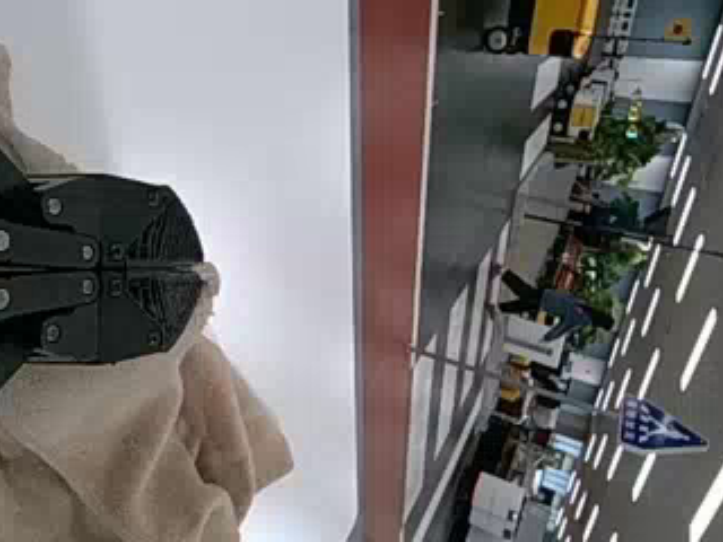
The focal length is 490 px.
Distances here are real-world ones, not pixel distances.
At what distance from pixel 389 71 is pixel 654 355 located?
866.2 centimetres

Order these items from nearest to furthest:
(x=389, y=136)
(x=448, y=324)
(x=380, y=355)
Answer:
(x=389, y=136) < (x=380, y=355) < (x=448, y=324)

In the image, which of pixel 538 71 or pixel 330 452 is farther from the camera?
pixel 538 71

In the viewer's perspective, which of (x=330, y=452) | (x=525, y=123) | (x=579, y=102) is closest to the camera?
(x=330, y=452)

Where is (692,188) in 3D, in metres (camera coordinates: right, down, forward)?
(6.524, -1.627, 9.488)

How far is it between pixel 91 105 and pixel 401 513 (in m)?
5.452

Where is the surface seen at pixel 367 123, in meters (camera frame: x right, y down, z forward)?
(0.028, -0.717, 2.366)

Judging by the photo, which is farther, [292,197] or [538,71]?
[538,71]

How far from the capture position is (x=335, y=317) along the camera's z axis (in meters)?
0.711

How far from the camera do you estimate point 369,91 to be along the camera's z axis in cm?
230.7

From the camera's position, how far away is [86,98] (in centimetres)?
31.4

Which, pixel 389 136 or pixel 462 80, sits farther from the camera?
pixel 462 80

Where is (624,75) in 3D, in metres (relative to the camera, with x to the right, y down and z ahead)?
(7.218, -5.364, 13.212)

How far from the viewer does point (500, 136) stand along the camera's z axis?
510.0cm

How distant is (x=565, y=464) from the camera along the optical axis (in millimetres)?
11262

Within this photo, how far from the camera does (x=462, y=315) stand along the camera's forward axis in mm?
5340

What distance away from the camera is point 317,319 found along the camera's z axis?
0.661 metres

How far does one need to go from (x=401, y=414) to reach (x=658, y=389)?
592.6 centimetres

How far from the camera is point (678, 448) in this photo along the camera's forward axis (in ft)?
9.668

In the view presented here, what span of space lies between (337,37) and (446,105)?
3006 mm

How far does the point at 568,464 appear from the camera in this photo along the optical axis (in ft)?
36.930

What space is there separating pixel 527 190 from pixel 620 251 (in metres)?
7.253

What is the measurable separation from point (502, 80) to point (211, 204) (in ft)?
15.578
